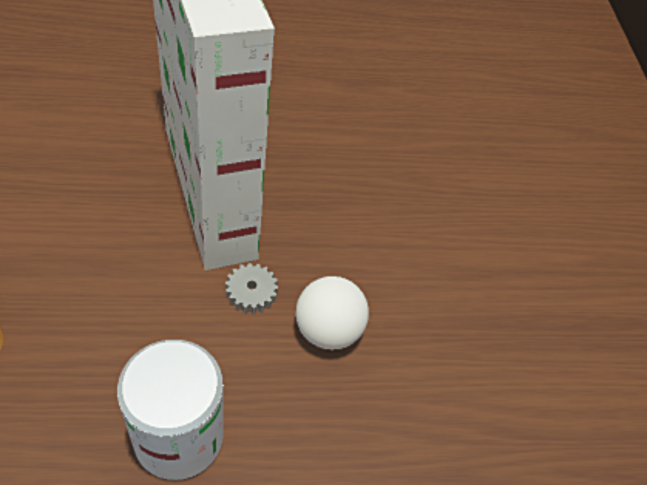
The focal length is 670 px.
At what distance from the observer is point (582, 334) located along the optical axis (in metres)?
0.675

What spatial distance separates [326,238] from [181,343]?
0.819ft

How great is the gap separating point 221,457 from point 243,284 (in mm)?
164

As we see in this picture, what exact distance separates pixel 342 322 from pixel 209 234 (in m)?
0.148

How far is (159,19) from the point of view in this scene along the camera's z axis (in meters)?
0.611

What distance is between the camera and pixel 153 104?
2.604 feet

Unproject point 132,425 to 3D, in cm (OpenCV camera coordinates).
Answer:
(-13.3, 12.7, 46.6)

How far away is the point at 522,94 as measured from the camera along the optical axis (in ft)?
2.896

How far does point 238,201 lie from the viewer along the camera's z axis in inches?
23.44

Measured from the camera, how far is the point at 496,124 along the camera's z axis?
2.767 feet

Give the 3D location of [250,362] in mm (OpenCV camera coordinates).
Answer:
(-67, 110, 614)

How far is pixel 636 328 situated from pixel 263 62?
471 millimetres

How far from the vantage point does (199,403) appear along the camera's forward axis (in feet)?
1.547

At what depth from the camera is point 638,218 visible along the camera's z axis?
77.7cm

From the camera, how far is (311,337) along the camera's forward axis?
0.598 metres

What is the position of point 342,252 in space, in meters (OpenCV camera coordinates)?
(0.019, 0.010, 0.699)

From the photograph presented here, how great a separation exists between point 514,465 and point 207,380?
0.288 metres

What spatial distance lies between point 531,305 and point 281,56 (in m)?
0.445
